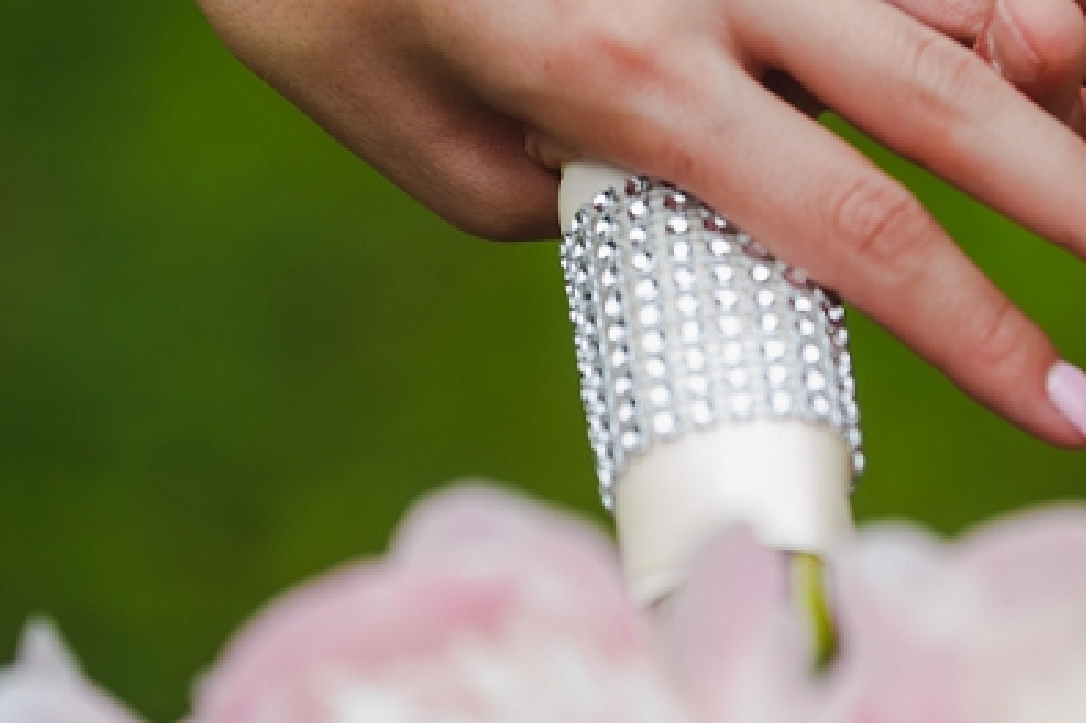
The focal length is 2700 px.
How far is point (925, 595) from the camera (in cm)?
22.7
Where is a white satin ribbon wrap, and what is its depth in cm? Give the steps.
Pixel: (718, 474)
Endpoints: (564, 166), (784, 551)
Size in the image = sqrt((784 - 564)**2 + (551 - 166)**2) = 443 px
True size ~ 5.4 cm
Distance = focal length * true size / size in the image = 2700 * 5.4 / 443 = 32.9 cm
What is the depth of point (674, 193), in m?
0.371
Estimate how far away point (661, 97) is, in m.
0.365
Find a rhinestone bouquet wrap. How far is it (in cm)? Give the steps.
Pixel: (694, 328)
Endpoints: (564, 248), (859, 432)
Size in the image = sqrt((859 - 564)**2 + (432 - 248)**2) = 348 px
True size ~ 4.5 cm
Distance = focal length * true size / size in the image = 2700 * 4.5 / 348 = 34.9 cm
